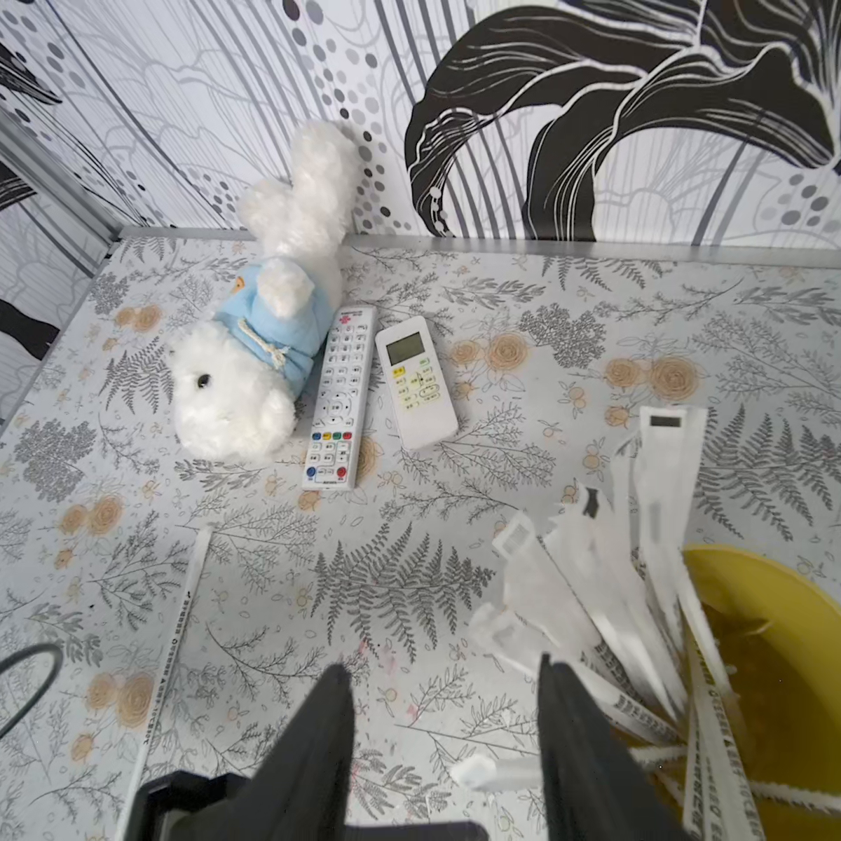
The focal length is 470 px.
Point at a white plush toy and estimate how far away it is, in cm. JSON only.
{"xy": [240, 363], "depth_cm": 40.5}
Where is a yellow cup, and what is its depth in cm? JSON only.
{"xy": [814, 690], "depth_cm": 21.8}
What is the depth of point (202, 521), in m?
0.458
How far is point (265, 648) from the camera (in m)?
0.395
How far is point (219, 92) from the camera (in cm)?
47.4
